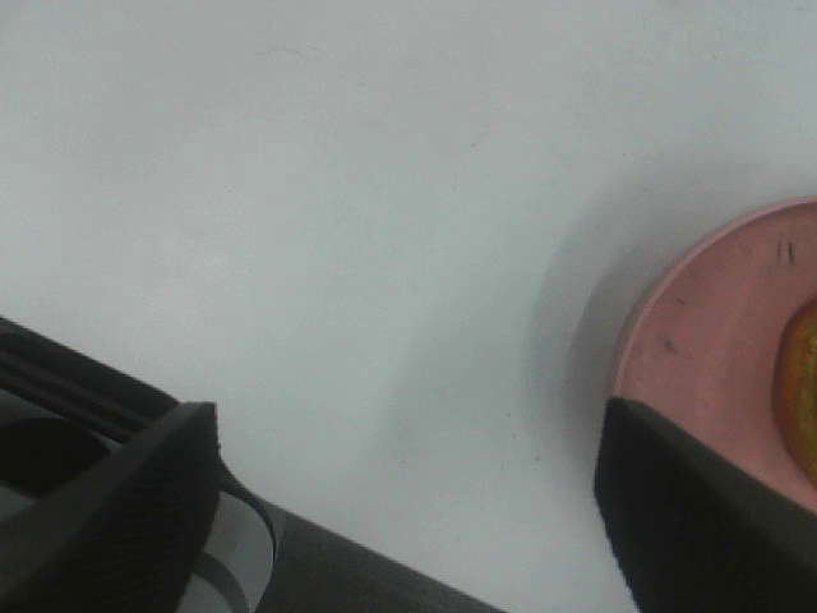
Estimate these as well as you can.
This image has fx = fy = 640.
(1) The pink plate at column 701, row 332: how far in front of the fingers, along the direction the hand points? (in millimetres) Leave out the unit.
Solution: 157
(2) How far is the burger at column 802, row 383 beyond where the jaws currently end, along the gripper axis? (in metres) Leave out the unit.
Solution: 0.143
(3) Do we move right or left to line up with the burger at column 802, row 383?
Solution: right
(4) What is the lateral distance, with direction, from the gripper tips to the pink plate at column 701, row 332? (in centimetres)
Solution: 13.5 right
